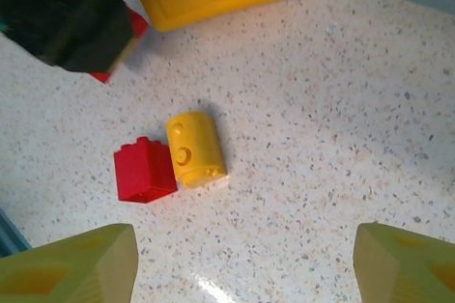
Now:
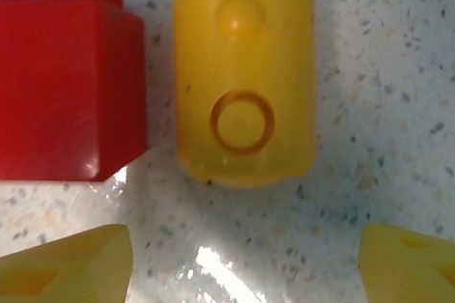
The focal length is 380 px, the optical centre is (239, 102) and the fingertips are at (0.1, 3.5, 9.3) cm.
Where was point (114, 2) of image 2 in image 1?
[156, 142]
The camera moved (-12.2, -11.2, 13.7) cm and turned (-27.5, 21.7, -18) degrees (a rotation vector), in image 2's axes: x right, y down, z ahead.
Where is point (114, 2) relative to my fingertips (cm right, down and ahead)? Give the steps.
Same point in image 1: (156, 142)
Lens distortion: small
Without the rotation = (156, 142) rotated by (27.5, -21.7, 18) degrees = (-13, -123)
Disparity in x = -13 - 114 = -127 px
Pixels from centre = -13 - 239 = -252 px
Depth = (focal length × move right - pixels from centre × move ahead) / disparity = (380 × (-12.2) - (-252) × 13.7) / (-127) = (-4636 - (-3452.4)) / (-127) = -1183.6 / (-127) = 9.3 cm
Right of the camera = (x - centre x) × depth / focal length = (114 - 239) × 9.3 / 380 = -3.1 cm
Down from the camera = (y - centre y) × depth / focal length = (2 - 102) × 9.3 / 380 = -2.4 cm
From the fingertips = (right, down, depth) - fingertips = (-3.1, -2.4, 9.3) - (0.1, 3.5, 9.3) = (-3.2, -5.9, 0.0) cm
Between the fingers? no
